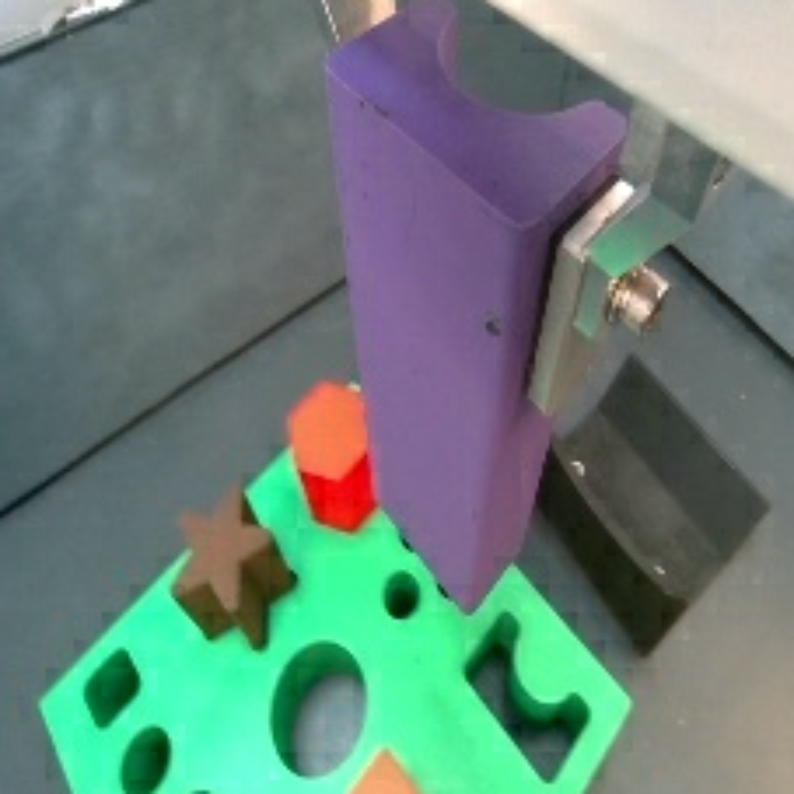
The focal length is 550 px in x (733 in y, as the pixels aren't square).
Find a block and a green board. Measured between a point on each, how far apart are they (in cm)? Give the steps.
Block: pixel (327, 431), depth ≈ 30.8 cm
Green board: pixel (162, 725), depth ≈ 29.1 cm
Difference across the image ≈ 14.5 cm
Depth difference = 30.8 − 29.1 = 1.7 cm
Straight-line distance = √(difference across the image² + depth difference²) = √(14.5² + 1.7²) = 14.6 cm
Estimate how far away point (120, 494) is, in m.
0.41
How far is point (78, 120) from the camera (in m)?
0.40
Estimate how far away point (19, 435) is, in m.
0.40
